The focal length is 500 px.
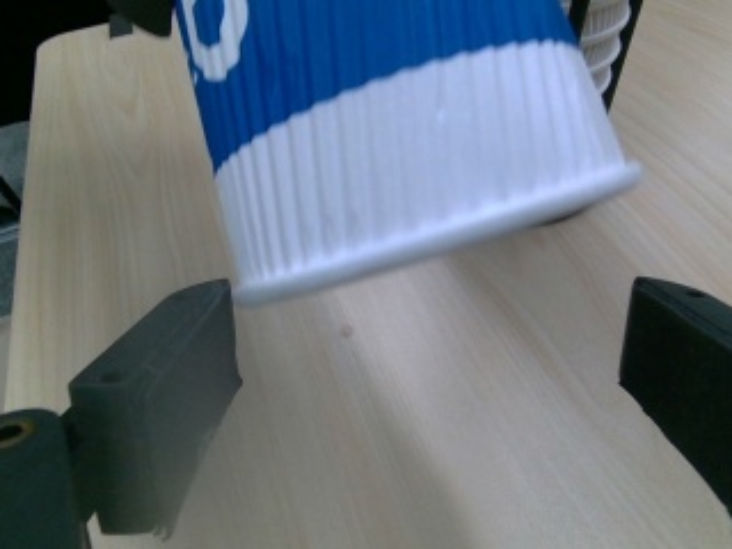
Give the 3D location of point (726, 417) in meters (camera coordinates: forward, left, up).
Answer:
(0.059, -0.044, -0.017)

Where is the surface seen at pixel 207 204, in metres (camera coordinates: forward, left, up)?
(0.291, 0.092, 0.040)

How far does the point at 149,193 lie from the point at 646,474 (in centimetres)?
29.0

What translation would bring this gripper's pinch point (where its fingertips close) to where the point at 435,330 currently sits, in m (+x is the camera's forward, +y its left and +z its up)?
(0.113, -0.019, -0.019)

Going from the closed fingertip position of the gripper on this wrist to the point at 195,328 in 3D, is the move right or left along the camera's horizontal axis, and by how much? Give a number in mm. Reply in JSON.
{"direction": "left", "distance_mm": 40}

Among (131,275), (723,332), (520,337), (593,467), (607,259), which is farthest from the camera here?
(131,275)

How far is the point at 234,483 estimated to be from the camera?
191mm

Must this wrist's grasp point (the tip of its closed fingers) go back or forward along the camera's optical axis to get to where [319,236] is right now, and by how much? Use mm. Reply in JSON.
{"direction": "back", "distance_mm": 46}

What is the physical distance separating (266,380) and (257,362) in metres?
0.01

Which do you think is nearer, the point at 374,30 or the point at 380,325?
the point at 374,30

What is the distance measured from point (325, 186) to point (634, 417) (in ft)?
0.59

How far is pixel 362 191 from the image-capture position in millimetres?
63

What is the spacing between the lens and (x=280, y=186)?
0.07 meters

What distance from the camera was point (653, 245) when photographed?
0.24 metres

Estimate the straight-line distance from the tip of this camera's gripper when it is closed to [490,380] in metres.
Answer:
0.11

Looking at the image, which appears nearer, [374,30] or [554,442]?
[374,30]

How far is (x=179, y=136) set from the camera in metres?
0.33

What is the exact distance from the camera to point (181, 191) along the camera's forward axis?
30.0 centimetres

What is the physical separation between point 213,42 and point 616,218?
0.24 meters

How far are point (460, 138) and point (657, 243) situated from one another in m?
0.23

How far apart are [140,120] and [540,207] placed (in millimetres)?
352

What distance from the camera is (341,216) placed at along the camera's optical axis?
0.212ft

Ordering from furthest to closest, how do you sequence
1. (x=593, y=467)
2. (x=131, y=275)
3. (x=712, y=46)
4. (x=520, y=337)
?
(x=712, y=46), (x=131, y=275), (x=520, y=337), (x=593, y=467)

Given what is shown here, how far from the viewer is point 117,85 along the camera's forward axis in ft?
1.24

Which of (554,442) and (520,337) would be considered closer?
(554,442)

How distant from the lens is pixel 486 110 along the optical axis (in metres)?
0.06

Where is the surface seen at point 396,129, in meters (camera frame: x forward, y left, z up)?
(0.062, -0.004, 0.018)
